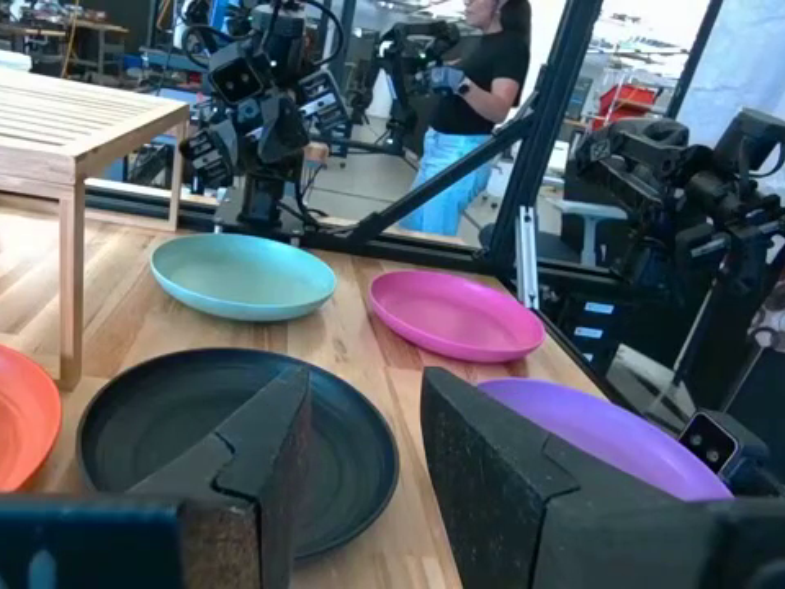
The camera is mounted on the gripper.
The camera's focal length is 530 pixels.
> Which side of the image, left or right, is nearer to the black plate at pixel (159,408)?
Left.
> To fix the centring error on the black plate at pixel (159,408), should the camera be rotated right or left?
Left.
